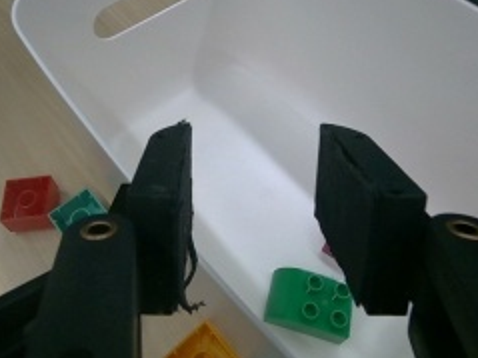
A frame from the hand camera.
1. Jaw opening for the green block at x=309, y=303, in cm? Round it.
Around 5cm
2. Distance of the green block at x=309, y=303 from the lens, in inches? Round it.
Around 10in
